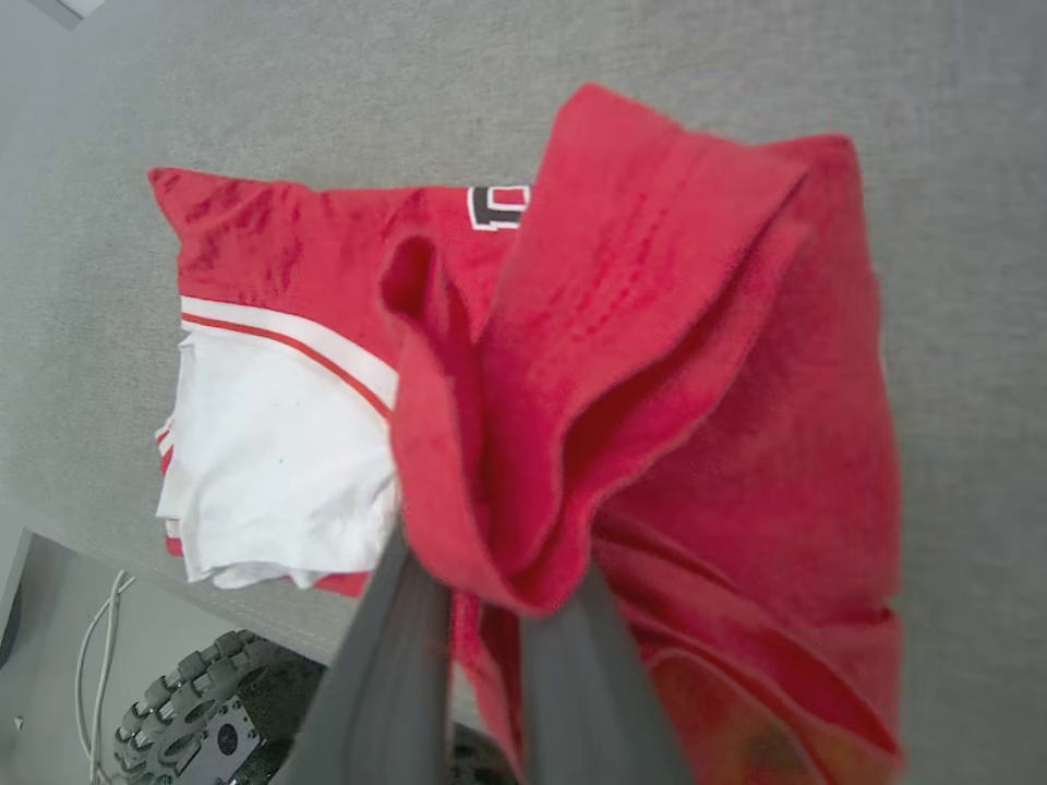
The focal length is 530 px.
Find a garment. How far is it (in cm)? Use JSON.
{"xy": [284, 436], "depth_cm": 22.0}
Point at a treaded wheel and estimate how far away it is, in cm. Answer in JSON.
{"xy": [191, 709], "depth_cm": 48.7}
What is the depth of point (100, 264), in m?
0.333
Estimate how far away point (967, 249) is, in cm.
13.9
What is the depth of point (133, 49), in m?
0.409
